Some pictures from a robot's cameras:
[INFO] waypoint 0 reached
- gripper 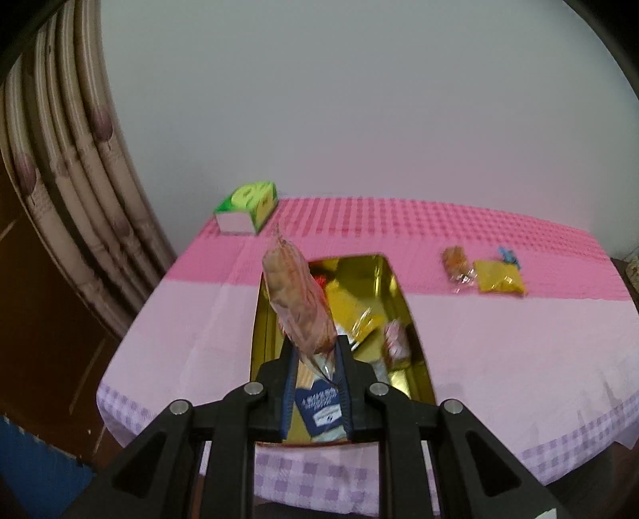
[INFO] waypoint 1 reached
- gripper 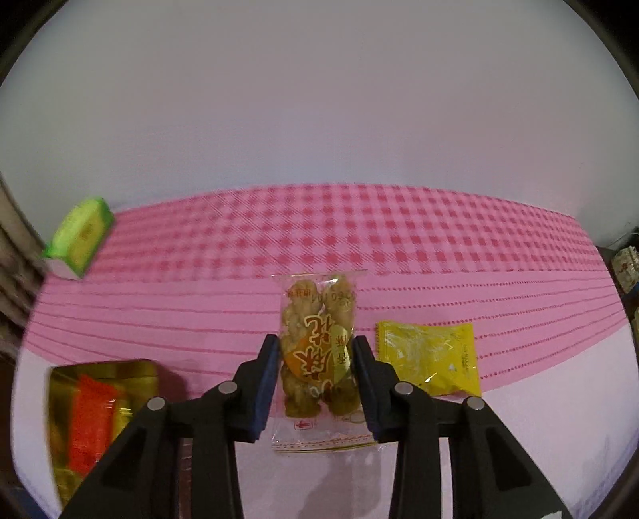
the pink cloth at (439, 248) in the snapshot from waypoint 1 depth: 25.9 cm.
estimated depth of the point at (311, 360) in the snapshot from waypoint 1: 10.5 cm.
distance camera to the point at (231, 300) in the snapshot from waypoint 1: 22.9 cm.
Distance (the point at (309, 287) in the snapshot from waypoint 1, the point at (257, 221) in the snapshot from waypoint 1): 19.8 cm.
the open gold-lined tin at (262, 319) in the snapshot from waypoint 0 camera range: 30.1 cm.
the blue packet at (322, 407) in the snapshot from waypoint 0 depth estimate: 21.6 cm.
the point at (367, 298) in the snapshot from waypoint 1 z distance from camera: 22.5 cm.
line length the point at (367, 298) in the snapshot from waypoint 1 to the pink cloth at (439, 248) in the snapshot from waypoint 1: 11.6 cm.
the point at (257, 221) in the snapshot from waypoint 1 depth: 29.5 cm.
